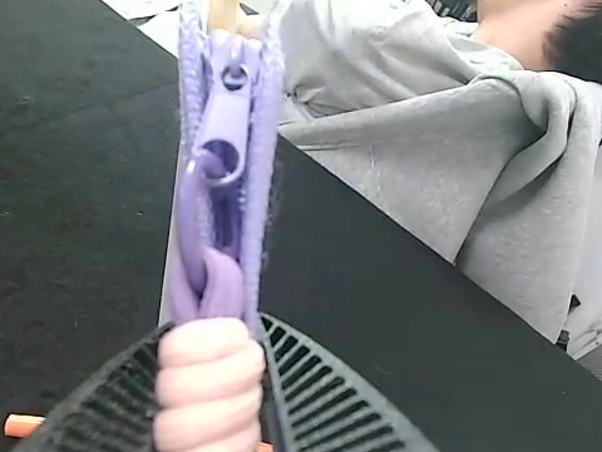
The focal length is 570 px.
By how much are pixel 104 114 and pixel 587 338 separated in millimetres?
1321

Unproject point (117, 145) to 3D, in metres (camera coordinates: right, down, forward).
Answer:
(-0.143, -0.063, 0.434)

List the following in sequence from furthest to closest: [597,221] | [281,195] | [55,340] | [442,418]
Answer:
[597,221] > [281,195] > [442,418] > [55,340]

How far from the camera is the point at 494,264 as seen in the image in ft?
1.910

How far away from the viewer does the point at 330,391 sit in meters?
0.108

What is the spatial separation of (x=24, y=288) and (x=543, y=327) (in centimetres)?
49.1

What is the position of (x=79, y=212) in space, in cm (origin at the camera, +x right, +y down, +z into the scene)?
(-14.7, -0.9, 36.8)

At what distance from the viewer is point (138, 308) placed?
13.25 inches

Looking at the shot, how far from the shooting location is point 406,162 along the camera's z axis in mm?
572

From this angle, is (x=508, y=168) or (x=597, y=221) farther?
(x=597, y=221)

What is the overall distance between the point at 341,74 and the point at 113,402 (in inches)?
19.34

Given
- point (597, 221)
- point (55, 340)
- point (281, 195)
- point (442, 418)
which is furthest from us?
point (597, 221)

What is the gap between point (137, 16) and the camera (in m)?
0.777

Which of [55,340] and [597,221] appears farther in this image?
[597,221]

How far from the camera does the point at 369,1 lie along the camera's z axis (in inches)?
21.22

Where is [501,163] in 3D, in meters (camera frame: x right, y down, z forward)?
(0.189, -0.059, 0.553)

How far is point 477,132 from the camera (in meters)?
0.533

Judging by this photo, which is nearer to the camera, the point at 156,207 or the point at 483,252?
the point at 156,207

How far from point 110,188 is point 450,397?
0.279m

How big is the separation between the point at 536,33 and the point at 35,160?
54.2 centimetres

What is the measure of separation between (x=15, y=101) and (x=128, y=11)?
1.395 ft

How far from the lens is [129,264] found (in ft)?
1.169

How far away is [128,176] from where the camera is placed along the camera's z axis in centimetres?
41.5
